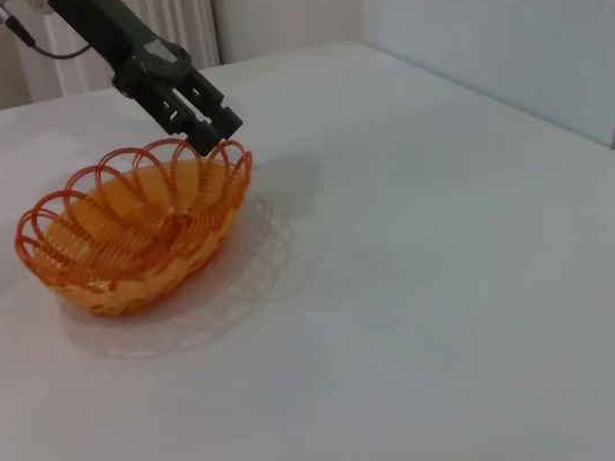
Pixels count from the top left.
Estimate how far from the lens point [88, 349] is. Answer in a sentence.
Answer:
The z-distance from the camera to point [88, 349] is 379 mm.
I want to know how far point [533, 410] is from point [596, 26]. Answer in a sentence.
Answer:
The direct distance between point [533, 410] and point [596, 26] works out to 345 mm.
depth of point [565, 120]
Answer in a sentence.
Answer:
The distance from the camera to point [565, 120] is 592 mm.
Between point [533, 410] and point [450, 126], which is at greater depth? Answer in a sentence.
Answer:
Checking point [533, 410] against point [450, 126], the farther from the camera turns out to be point [450, 126].
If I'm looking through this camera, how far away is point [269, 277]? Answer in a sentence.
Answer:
From where the picture was taken, point [269, 277] is about 427 mm away.
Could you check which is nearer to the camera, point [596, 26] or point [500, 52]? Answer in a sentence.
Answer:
Out of point [596, 26] and point [500, 52], closest to the camera is point [596, 26].
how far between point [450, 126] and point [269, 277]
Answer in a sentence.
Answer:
Point [269, 277] lies at a distance from point [450, 126] of about 271 mm.
